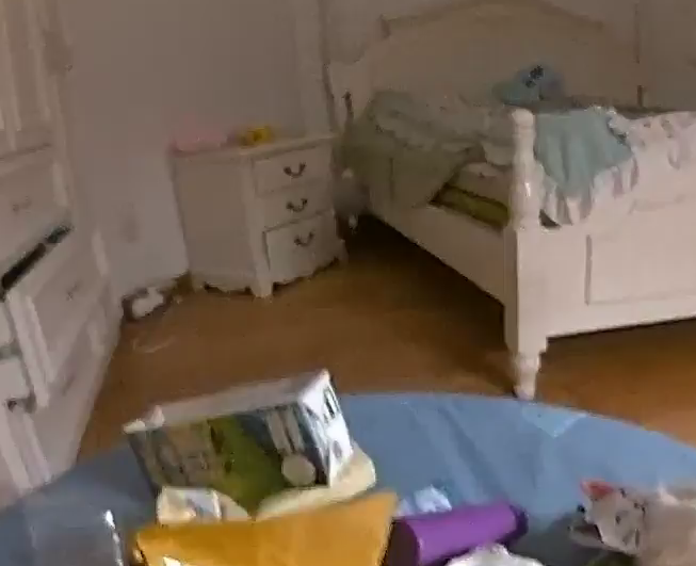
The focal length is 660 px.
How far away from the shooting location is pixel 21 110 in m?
1.50

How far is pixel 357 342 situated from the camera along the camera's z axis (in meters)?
2.10

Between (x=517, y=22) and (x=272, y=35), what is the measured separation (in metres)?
1.33

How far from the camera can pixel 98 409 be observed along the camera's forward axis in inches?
72.07

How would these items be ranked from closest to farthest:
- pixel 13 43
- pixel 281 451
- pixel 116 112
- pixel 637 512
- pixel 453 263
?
pixel 637 512 < pixel 281 451 < pixel 13 43 < pixel 453 263 < pixel 116 112

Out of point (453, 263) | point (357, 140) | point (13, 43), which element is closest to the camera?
point (13, 43)

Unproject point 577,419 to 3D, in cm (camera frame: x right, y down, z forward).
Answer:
(14.3, 8.1, 39.0)

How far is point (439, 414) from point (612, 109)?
1.35 meters

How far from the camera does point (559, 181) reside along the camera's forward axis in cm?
148.1

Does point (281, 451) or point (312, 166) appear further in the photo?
point (312, 166)

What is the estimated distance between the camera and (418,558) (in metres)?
0.23

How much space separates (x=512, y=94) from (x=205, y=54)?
154.3 cm

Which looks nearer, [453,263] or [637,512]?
[637,512]

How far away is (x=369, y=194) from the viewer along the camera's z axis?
118.60 inches

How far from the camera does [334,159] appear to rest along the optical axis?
324.7 centimetres

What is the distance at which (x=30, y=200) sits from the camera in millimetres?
1473

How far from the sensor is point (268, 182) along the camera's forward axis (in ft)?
8.56

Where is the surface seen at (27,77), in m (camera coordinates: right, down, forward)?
(-0.830, -0.589, 1.561)

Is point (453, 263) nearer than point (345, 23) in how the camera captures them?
Yes

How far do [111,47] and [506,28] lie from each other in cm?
205.7

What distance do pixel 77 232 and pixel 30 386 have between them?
630mm

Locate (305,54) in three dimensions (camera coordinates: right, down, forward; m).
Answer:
(-0.214, -1.184, 3.265)

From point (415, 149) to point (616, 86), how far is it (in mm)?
1920
